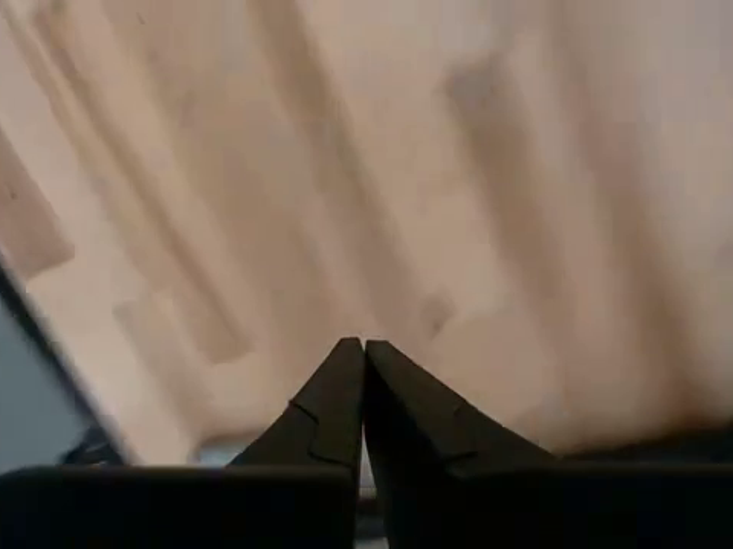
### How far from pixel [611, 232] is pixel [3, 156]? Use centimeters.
Somewhere around 32.6 centimeters.

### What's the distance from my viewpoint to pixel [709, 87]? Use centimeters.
22.8 centimeters, roughly.

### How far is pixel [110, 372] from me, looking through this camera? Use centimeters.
Roughly 31.0 centimeters.

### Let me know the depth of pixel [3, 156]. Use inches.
Around 10.2 inches.

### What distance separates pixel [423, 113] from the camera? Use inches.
About 9.4 inches.

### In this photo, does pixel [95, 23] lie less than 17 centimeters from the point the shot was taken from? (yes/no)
No.

